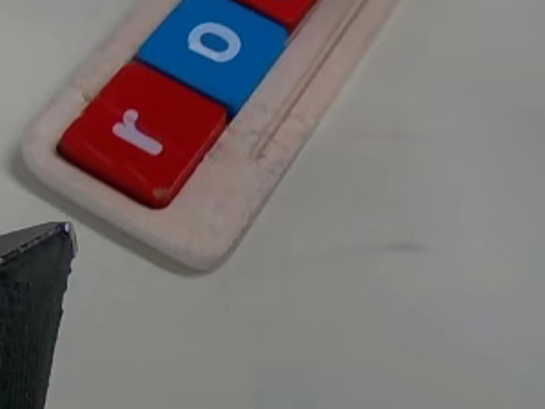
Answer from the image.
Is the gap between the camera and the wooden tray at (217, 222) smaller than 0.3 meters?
Yes
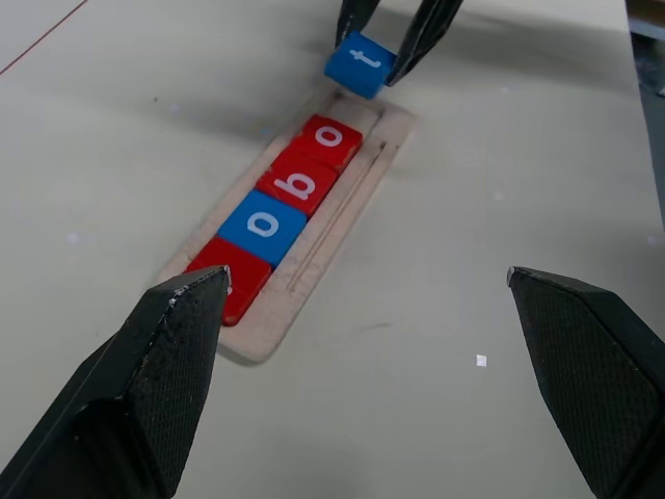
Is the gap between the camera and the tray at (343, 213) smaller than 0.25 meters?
Yes
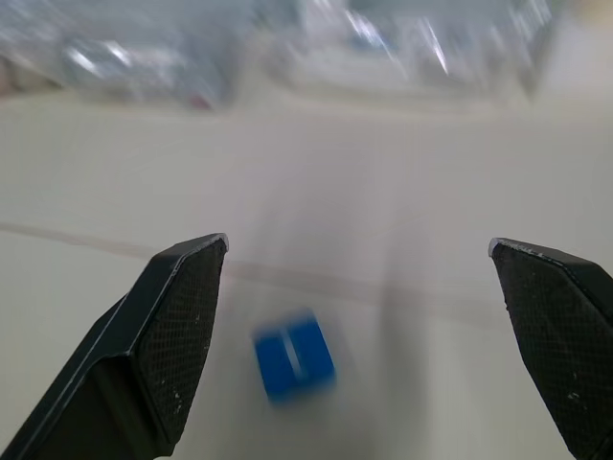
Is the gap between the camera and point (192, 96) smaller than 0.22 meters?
No
